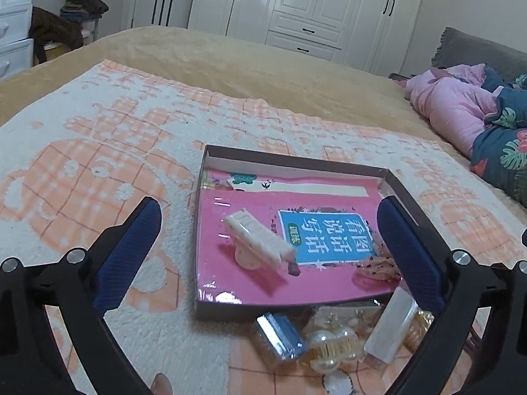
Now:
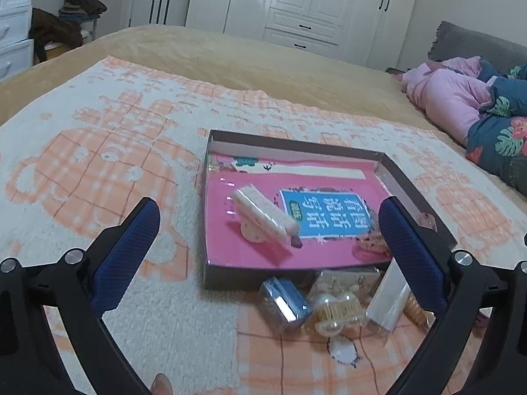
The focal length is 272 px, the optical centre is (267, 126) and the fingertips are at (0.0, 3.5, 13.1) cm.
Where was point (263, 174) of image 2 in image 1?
[261, 193]
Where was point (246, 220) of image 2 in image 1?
[240, 246]
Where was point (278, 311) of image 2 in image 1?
[272, 349]
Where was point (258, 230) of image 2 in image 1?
[252, 257]
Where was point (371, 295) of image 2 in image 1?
[371, 327]
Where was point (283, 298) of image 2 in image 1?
[278, 334]
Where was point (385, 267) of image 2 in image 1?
[386, 300]
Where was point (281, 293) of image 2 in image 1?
[276, 329]
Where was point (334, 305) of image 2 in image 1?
[331, 342]
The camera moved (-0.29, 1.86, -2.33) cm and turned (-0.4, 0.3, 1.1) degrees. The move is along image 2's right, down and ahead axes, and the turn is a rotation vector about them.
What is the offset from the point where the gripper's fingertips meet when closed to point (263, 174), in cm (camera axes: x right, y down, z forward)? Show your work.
Same point in image 1: (261, 193)
Lens distortion: small
Without the rotation = (261, 193) rotated by (0.4, -0.3, -1.1) degrees = (261, 191)
Disparity in y = 191 - 174 = 17 px
Pixels from centre = 191 - 126 = 65 px
Depth = (focal length * move down - pixels from centre * move ahead) / disparity = (272 * 1.86 - 65 * (-2.33)) / 17 = (505.92 - (-151.45)) / 17 = 657.37 / 17 = 38.7 cm
Right of the camera = (x - centre x) * depth / focal length = (263 - 267) * 38.7 / 272 = -0.6 cm
Down from the camera = (y - centre y) * depth / focal length = (174 - 126) * 38.7 / 272 = 6.8 cm
From the fingertips = (right, down, depth) - fingertips = (-0.6, 6.8, 38.7) - (0.0, 3.5, 13.1) = (-0.6, 3.3, 25.6) cm
Between the fingers? no
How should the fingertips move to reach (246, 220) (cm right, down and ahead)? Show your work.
Same point in image 1: (240, 246)
Lens distortion: too large to triangulate
Estimated depth: about 26.9 cm
Right of the camera: about -2.2 cm
Down from the camera: about 9.7 cm
From the fingertips = (right, down, depth) - fingertips = (-2.2, 9.7, 26.9) - (0.0, 3.5, 13.1) = (-2.2, 6.2, 13.8) cm
Between the fingers? no
